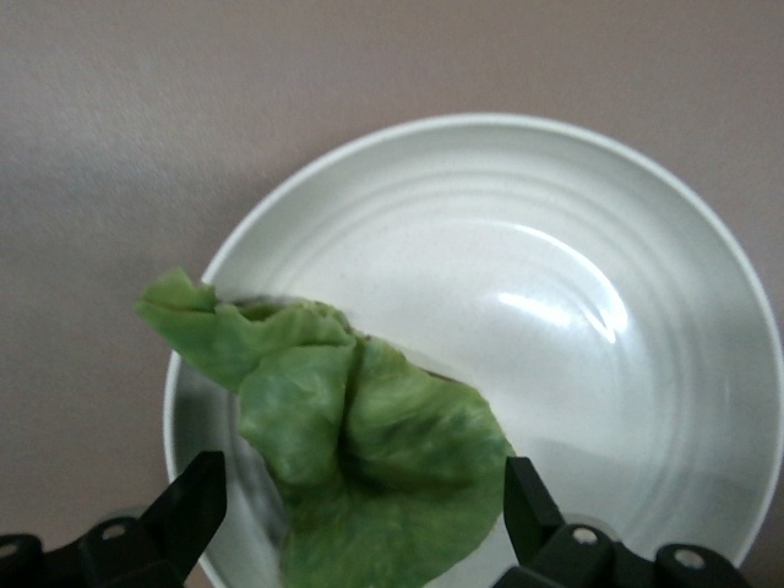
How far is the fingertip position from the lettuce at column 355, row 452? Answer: From the fingertips, the distance to the lettuce at column 355, row 452 comes to 1.6 centimetres.
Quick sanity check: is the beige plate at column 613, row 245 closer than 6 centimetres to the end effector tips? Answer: no
